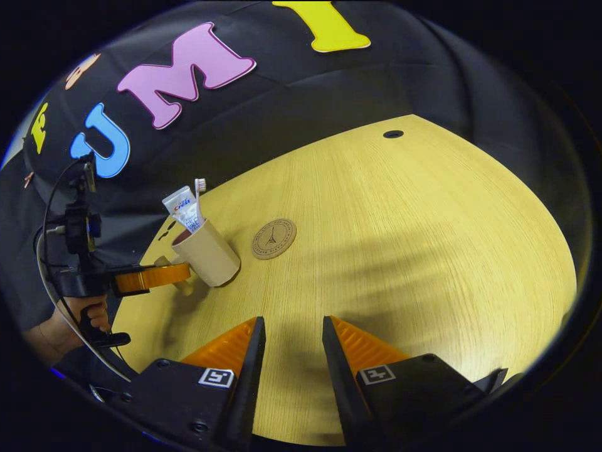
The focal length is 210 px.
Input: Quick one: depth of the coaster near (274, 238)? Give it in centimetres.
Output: 33.8cm.
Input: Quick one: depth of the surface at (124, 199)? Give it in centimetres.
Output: 64.3cm.
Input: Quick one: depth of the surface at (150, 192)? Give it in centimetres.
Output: 66.1cm.
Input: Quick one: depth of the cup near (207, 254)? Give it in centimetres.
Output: 27.9cm.
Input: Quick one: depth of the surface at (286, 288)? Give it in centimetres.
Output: 25.1cm.
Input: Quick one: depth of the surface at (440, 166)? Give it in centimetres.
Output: 27.1cm.
